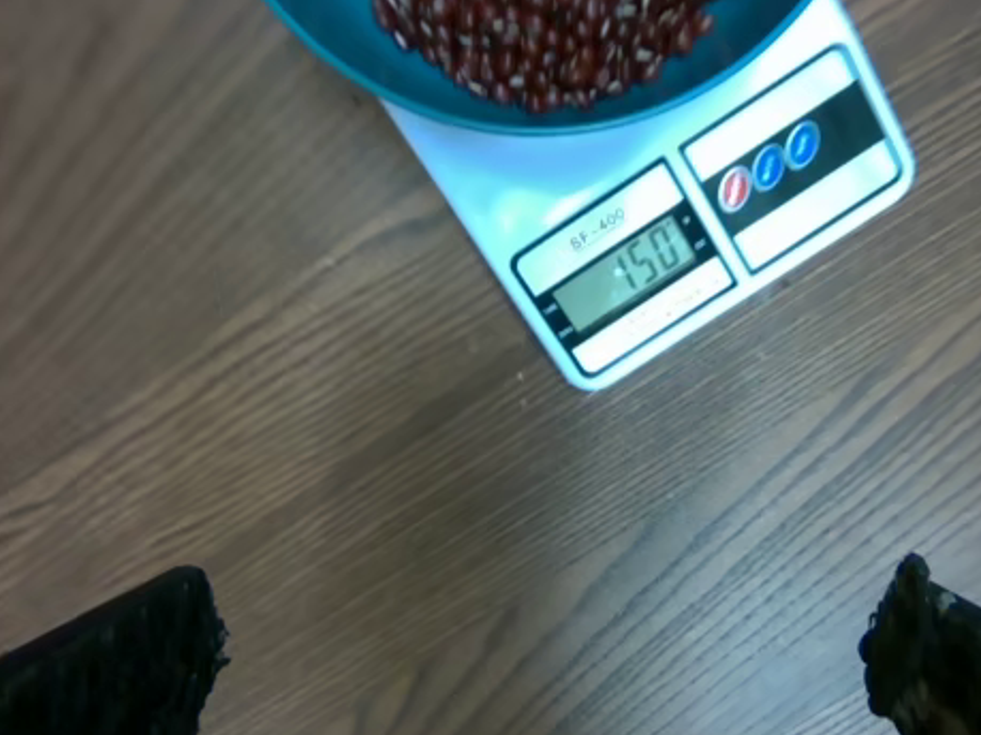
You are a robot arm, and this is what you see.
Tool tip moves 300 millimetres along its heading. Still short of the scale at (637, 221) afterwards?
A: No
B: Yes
A
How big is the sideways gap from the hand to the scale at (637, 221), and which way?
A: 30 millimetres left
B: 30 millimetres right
B
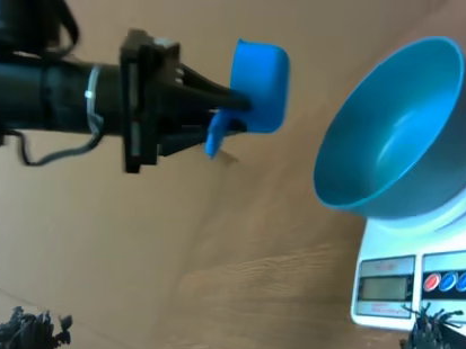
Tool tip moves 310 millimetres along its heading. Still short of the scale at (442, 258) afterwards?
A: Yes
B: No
B
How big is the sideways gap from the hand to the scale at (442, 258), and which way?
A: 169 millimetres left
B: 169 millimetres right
B
